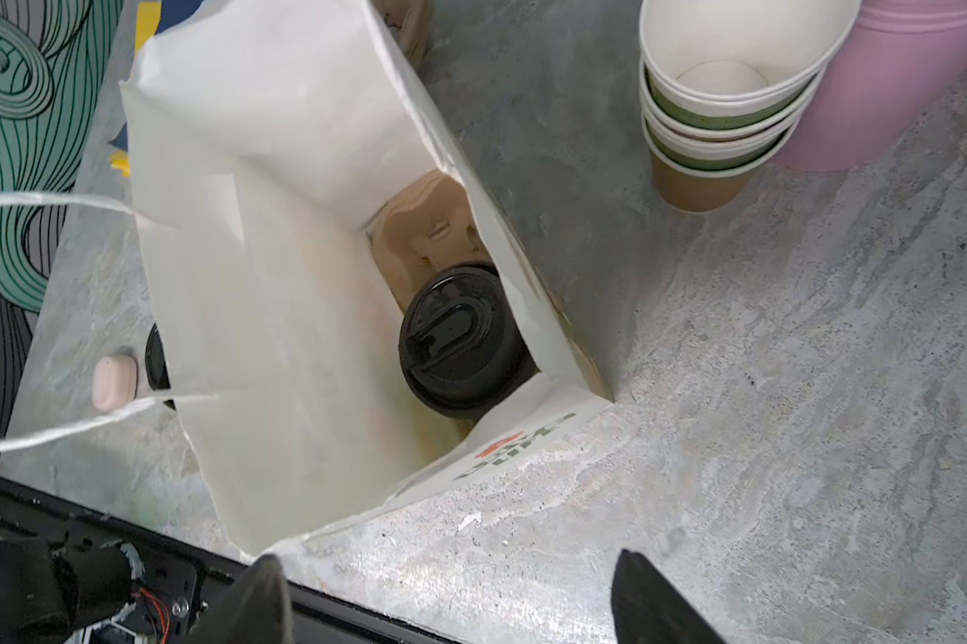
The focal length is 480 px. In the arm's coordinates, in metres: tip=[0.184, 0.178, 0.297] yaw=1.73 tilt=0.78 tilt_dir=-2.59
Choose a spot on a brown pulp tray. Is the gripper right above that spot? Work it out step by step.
Brown pulp tray: at (425, 224)
Going straight down, the gripper lands at: (580, 472)
Gap right in the picture: about -0.112 m
Gap up in the picture: about 0.192 m
Picture right, in the arm's axes = (cos(yaw), sin(yaw)) = (cos(1.73), sin(1.73)) = (-0.159, 0.987)
Picture up, in the arm's axes = (-sin(yaw), cos(yaw)) = (-0.987, -0.159)
Move = gap right * picture right + gap up * picture up = -0.112 * (-0.159, 0.987) + 0.192 * (-0.987, -0.159) = (-0.172, -0.141) m
Goal = tip + move = (0.184, 0.178) + (-0.172, -0.141) = (0.012, 0.037) m
Distance to move = sqrt((-0.172)^2 + (-0.141)^2) = 0.222 m
Lined up (within 0.02 m)? 0.222 >= 0.02, so no
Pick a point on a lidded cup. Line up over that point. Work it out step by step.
Lidded cup: at (457, 341)
Going straight down, the gripper lands at: (580, 472)
Gap right in the picture: about -0.048 m
Gap up in the picture: about 0.074 m
Picture right, in the arm's axes = (cos(yaw), sin(yaw)) = (cos(1.73), sin(1.73)) = (-0.159, 0.987)
Picture up, in the arm's axes = (-sin(yaw), cos(yaw)) = (-0.987, -0.159)
Move = gap right * picture right + gap up * picture up = -0.048 * (-0.159, 0.987) + 0.074 * (-0.987, -0.159) = (-0.065, -0.059) m
Goal = tip + move = (0.184, 0.178) + (-0.065, -0.059) = (0.119, 0.119) m
Distance to move = sqrt((-0.065)^2 + (-0.059)^2) = 0.088 m
Lined up already (within 0.02 m)? 0.088 >= 0.02, so no
